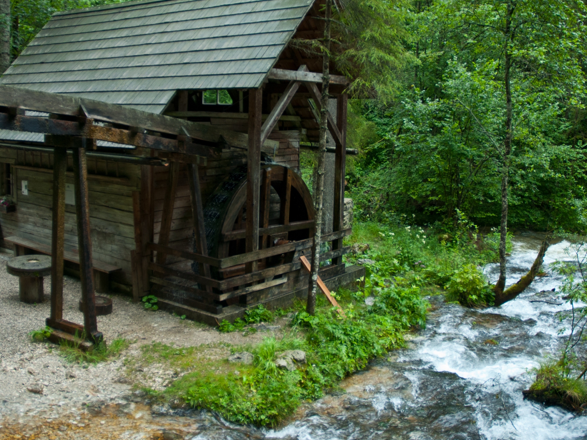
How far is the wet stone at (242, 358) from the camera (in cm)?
596.1
